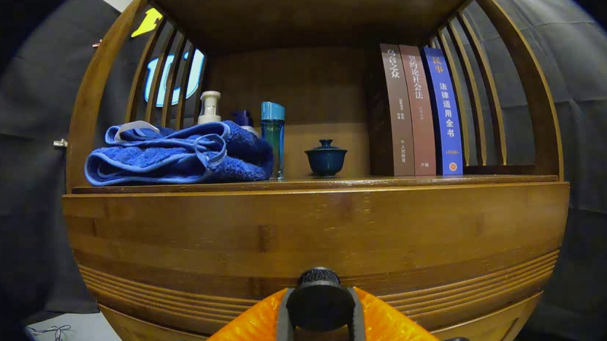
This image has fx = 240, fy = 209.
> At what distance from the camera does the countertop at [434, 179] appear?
0.144 m
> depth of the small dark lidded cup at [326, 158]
0.396 m
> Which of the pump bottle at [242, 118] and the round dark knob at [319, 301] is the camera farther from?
The pump bottle
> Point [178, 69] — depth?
0.394 m
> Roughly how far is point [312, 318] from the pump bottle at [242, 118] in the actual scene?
0.388 m
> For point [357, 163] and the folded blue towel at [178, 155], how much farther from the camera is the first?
0.335 m
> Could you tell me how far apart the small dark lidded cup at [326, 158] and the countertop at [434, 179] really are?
0.259 m
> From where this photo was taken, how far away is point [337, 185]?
0.151 m
